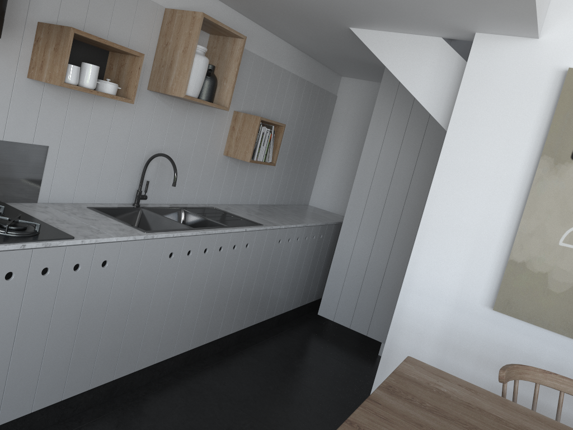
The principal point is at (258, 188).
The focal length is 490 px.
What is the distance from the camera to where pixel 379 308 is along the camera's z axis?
4032 millimetres

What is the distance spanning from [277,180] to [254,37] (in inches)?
54.8

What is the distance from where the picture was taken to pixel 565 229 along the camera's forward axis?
7.61 feet

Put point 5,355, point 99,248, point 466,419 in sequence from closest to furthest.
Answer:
1. point 466,419
2. point 5,355
3. point 99,248

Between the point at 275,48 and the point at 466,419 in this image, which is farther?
the point at 275,48

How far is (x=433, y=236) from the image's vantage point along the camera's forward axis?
268 centimetres

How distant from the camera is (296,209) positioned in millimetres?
4727

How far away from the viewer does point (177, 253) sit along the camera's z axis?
2.67 meters

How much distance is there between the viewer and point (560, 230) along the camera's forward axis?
2.33 meters

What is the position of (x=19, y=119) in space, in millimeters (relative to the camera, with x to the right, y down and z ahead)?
(-1123, -324, 2325)

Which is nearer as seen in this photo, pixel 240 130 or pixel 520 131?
pixel 520 131

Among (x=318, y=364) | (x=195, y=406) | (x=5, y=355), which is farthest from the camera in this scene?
(x=318, y=364)

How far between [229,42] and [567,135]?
198cm

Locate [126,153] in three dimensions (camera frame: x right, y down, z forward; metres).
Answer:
(-0.78, -0.21, 2.94)

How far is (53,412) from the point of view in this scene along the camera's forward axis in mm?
2230

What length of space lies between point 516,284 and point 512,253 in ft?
0.49

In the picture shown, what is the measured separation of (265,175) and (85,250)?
7.99 ft

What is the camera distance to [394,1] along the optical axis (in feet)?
8.01

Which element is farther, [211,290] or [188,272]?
[211,290]

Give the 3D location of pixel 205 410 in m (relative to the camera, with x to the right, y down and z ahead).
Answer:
(-0.28, 1.19, 2.66)

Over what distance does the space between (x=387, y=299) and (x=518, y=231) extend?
5.71 feet

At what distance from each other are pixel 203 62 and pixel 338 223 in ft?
7.48

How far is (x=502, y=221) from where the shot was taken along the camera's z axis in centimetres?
251
